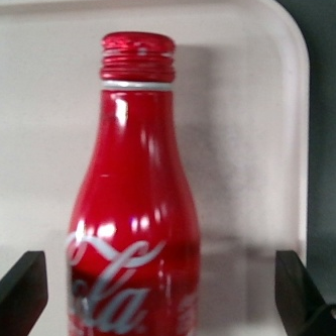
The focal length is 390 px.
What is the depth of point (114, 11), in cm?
18.4
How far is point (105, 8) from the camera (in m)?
0.185
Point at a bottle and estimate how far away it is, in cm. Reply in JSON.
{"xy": [135, 216], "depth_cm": 14.3}
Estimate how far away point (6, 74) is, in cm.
19.6
